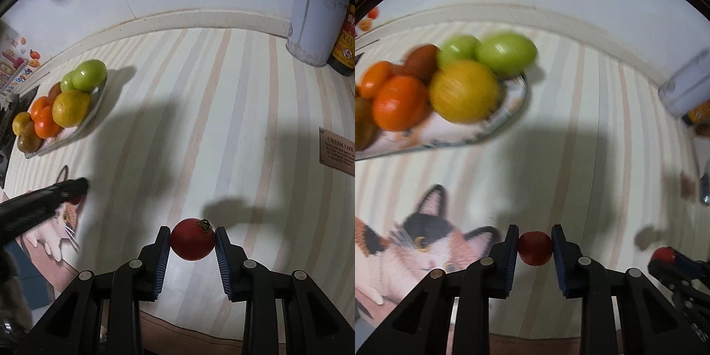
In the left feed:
<question>Jaw opening for the bigger red fruit @ column 192, row 242?
A) 0.065 m B) 0.015 m C) 0.031 m</question>
<answer>C</answer>
<question>camera to the bigger red fruit @ column 192, row 242 distance pls
A) 0.105 m B) 0.064 m C) 0.039 m</question>
<answer>A</answer>
